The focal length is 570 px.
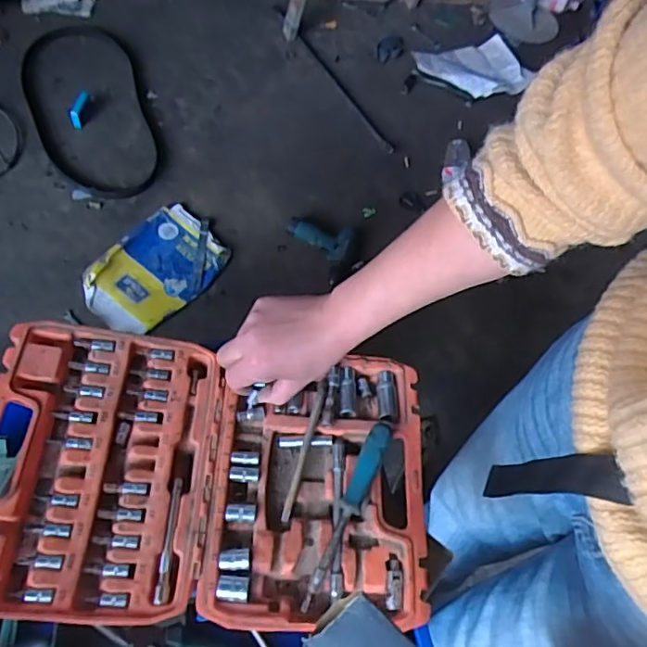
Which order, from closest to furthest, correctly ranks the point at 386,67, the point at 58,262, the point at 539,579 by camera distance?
the point at 539,579 < the point at 58,262 < the point at 386,67

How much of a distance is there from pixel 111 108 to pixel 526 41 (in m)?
1.507

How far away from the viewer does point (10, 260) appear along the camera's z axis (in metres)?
1.274

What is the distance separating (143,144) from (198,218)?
24.6cm

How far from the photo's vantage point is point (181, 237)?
1366 millimetres

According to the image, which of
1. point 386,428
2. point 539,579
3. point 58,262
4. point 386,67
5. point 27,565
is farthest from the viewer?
point 386,67

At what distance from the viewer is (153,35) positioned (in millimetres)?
1543

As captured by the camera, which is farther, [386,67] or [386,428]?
[386,67]

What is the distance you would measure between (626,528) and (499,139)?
0.262 metres

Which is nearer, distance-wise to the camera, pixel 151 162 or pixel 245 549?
pixel 245 549

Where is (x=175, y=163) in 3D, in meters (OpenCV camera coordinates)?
(-0.370, -0.400, 1.427)

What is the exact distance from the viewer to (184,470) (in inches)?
20.03

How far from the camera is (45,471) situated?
1.584 ft

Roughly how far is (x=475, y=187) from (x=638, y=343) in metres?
0.143

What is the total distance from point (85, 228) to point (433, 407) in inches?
35.43

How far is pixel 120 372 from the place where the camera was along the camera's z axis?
0.527 metres

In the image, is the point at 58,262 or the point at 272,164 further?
the point at 272,164

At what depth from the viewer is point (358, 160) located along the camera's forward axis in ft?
5.235

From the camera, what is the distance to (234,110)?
1547mm

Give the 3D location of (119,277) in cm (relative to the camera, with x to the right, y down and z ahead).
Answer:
(-46.8, -10.5, 130.5)

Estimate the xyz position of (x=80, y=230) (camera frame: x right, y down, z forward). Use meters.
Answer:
(-0.557, -0.213, 1.304)

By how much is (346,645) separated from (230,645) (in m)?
0.168

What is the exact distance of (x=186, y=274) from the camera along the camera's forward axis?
1342mm
